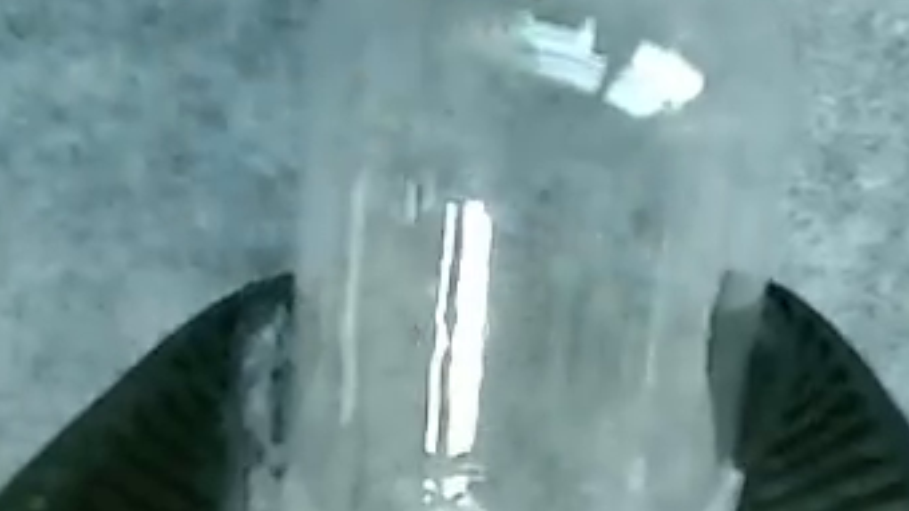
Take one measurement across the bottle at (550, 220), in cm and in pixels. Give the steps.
True size ≈ 5.2 cm
Opposite edges: (303, 204), (775, 235)
Apparent size = √((775 − 303)² + (235 − 204)²) = 473 px
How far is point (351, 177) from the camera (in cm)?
12.0
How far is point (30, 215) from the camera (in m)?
0.124
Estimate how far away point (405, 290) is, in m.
0.122
